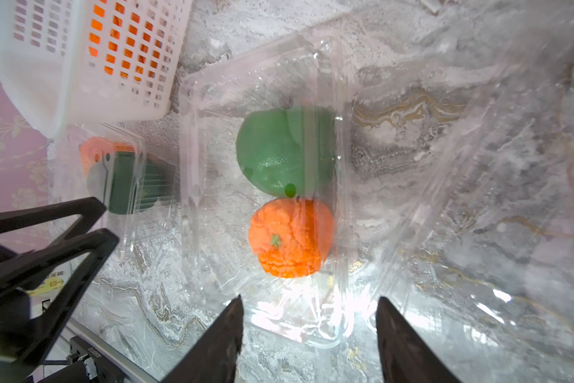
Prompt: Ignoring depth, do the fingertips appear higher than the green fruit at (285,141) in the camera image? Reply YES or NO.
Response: NO.

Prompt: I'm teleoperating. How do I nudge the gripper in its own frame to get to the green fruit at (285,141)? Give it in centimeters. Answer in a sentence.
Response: The hand-frame displacement from the fingertips to the green fruit at (285,141) is 1.4 centimeters to the left, 5.1 centimeters up and 7.4 centimeters forward.

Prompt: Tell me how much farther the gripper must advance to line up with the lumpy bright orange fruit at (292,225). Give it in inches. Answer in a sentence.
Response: The forward offset of the lumpy bright orange fruit at (292,225) from the gripper's fingertips along the approach axis is 2.2 inches.

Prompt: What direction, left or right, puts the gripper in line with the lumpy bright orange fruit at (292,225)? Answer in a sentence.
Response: To grasp the lumpy bright orange fruit at (292,225), the jaws have to slide left.

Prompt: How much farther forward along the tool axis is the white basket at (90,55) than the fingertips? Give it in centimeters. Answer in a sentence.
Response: The axial distance from the jaws to the white basket at (90,55) is 14.5 centimeters.

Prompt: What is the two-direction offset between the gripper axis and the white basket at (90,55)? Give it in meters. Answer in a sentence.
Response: The alignment correction needed for the white basket at (90,55) in gripper coordinates is 0.185 meters to the left and 0.100 meters up.

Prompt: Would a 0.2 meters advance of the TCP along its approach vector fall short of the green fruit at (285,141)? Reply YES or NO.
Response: NO.

